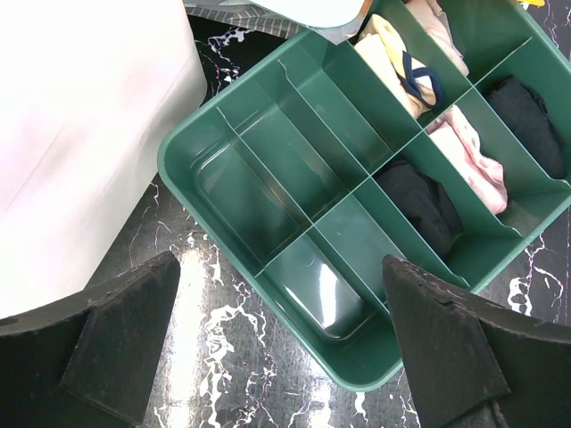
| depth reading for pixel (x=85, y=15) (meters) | 0.143 |
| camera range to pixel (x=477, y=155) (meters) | 0.307 |
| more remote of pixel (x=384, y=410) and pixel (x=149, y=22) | pixel (x=384, y=410) |
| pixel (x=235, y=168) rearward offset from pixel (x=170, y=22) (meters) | 0.120 |
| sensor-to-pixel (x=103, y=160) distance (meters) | 0.224 |
